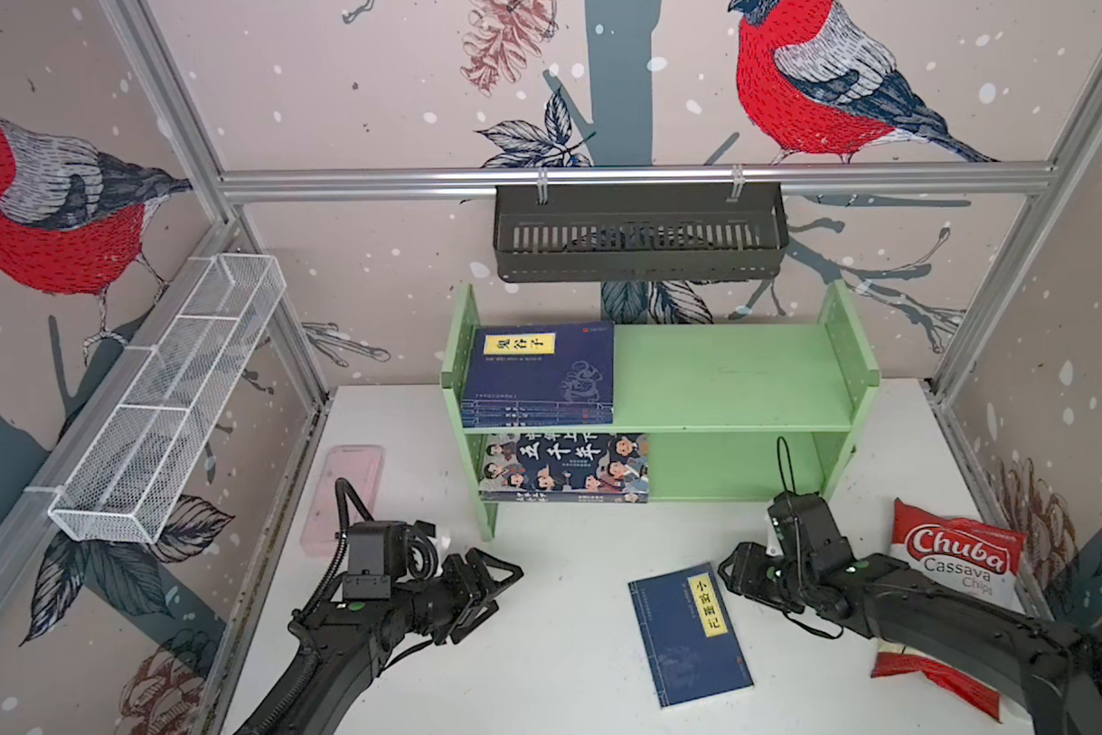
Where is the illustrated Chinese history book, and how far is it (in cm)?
(515, 466), 92.3 cm
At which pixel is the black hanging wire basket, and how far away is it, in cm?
(565, 233), 107.7 cm
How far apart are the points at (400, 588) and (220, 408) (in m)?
0.317
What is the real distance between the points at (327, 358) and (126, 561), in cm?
52.7
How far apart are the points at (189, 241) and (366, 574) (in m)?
0.592
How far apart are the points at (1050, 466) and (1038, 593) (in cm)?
20.1
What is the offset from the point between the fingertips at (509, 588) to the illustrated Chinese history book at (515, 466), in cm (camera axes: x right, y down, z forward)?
-0.1, -15.5, 7.2
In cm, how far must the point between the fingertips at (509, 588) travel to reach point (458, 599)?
10.5
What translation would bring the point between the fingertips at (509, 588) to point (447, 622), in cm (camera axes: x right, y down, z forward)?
-5.9, 1.9, -8.9
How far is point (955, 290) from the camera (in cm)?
111.4
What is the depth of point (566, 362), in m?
0.831
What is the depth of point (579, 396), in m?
0.804
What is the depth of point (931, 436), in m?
1.162
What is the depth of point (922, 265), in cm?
107.8
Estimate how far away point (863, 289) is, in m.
1.118
